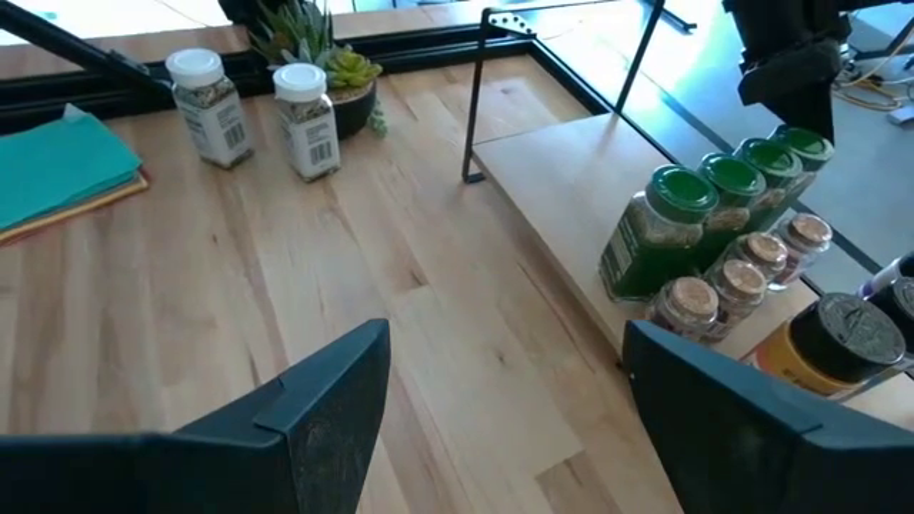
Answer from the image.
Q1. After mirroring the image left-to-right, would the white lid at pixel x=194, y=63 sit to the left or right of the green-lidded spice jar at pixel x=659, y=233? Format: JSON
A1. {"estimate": "right"}

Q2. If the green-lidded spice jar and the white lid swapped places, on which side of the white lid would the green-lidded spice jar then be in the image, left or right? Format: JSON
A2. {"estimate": "left"}

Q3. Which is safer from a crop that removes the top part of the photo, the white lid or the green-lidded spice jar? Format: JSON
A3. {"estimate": "the green-lidded spice jar"}

